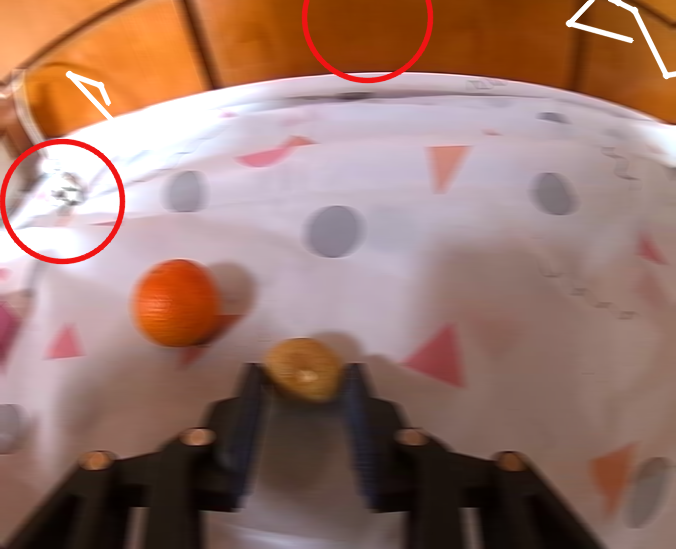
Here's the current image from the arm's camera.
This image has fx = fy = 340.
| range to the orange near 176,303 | 4.9 inches |
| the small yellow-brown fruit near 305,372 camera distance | 4.4 inches |
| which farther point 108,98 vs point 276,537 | Point 108,98 |
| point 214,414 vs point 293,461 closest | Point 214,414 |
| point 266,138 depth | 9.5 inches |
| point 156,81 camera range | 11.2 inches |
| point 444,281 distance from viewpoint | 6.0 inches |
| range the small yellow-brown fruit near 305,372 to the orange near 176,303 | 2.3 inches |
